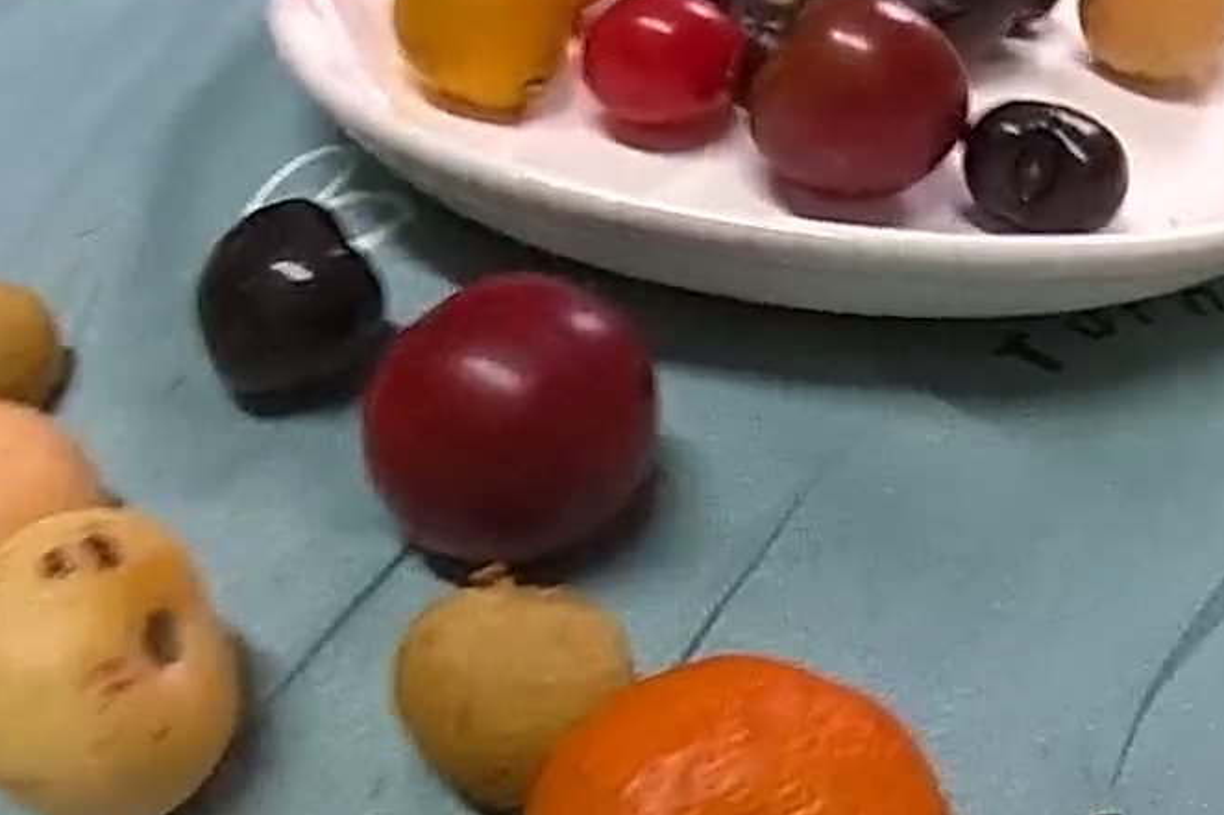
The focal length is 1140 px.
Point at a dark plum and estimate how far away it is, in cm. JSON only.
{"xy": [287, 298], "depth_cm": 16.4}
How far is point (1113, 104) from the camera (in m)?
0.25
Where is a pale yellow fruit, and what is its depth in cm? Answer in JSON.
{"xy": [93, 673], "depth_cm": 10.9}
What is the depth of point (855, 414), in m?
0.18
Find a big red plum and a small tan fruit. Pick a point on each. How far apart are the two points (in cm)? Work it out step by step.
Big red plum: at (507, 418), depth ~ 13.7 cm
Small tan fruit: at (507, 688), depth ~ 12.3 cm
Difference across the image ~ 3.1 cm
Depth difference = 13.7 - 12.3 = 1.4 cm
Total distance = sqrt(difference across the image**2 + depth difference**2) = sqrt(3.1**2 + 1.4**2) = 3.4 cm
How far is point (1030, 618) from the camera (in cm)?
15.6
